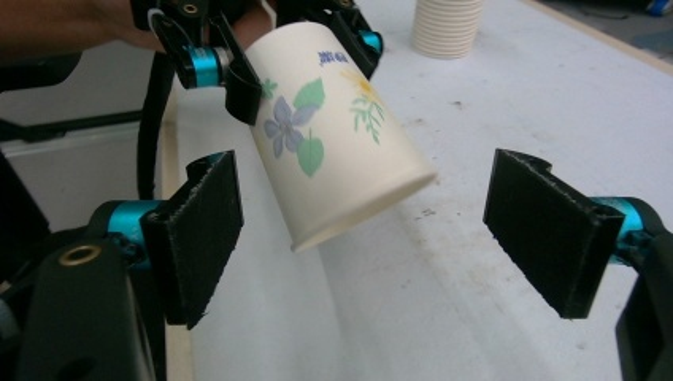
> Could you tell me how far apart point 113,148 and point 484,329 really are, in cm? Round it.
145 cm
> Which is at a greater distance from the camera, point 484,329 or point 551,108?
point 551,108
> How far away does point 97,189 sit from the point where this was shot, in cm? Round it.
114 cm
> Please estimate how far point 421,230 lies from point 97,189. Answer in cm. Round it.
125 cm
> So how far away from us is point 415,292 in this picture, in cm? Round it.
20 cm
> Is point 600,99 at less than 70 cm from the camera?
yes
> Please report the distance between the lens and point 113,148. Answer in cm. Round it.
128 cm
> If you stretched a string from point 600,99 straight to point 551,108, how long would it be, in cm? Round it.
6 cm
